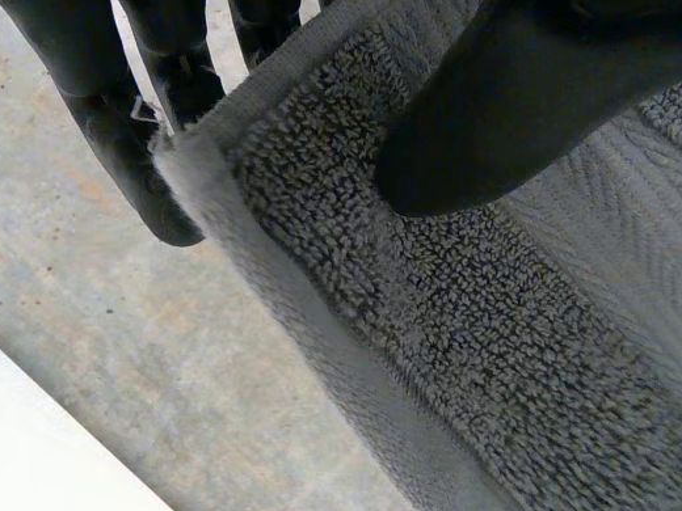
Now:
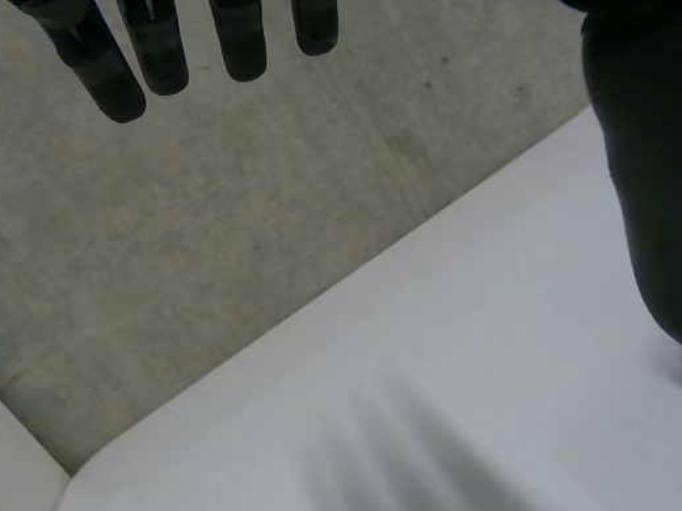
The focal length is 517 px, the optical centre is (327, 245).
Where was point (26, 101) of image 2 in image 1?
[217, 284]
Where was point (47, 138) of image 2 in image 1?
[240, 312]
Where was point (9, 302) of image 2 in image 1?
[234, 472]
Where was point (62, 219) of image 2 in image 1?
[265, 382]
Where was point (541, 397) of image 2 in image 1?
out of view
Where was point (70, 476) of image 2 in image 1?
out of view
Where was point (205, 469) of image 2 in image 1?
out of view
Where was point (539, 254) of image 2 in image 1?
out of view
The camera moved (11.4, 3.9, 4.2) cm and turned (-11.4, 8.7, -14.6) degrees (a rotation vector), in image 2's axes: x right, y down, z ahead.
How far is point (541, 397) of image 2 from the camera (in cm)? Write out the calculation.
In image 1: out of view, so can't triangulate
Depth ≈ 28.6 cm
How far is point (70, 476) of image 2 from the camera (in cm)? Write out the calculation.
In image 1: out of view, so can't triangulate
Depth ≈ 63.5 cm
